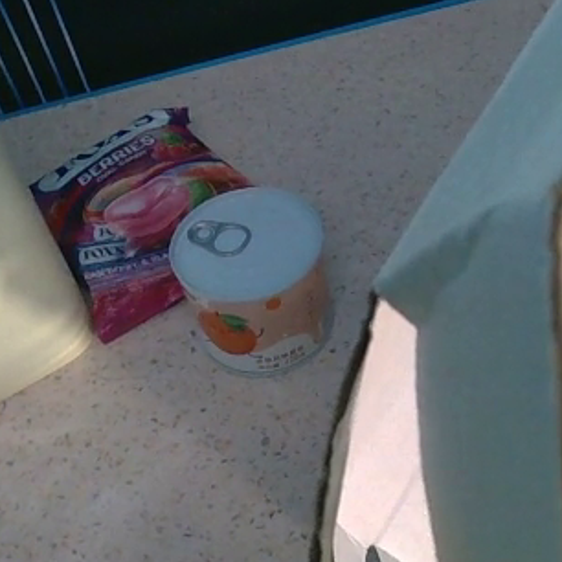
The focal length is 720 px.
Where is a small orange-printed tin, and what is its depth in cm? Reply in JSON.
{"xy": [245, 252], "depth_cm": 34.4}
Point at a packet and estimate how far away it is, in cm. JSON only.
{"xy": [114, 206], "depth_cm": 41.7}
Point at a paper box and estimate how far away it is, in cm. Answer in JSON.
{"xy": [526, 325], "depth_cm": 5.6}
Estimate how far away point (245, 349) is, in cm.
35.7
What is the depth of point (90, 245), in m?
0.407
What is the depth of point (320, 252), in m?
0.340
